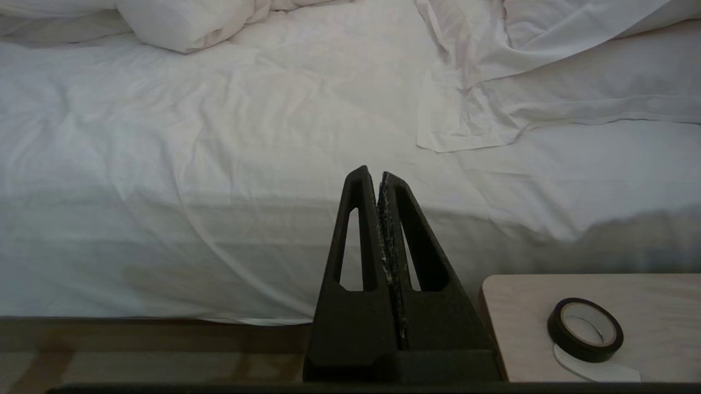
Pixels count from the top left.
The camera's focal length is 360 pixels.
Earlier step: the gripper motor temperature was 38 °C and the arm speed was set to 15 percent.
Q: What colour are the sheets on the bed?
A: The sheets are white.
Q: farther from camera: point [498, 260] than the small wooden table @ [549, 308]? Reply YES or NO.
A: YES
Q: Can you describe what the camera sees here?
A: A closed black gripper points toward a bed with rumpled white sheets and pillows. At the lower right is a pale tabletop holding a dark roll of tape and a flat white item. Part of the floor is visible beneath the edge of the bed.
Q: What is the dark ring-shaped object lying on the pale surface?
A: A roll of tape
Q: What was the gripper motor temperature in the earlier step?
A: 38 °C
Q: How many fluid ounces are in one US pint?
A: There are 16 US fluid ounces in one US pint.
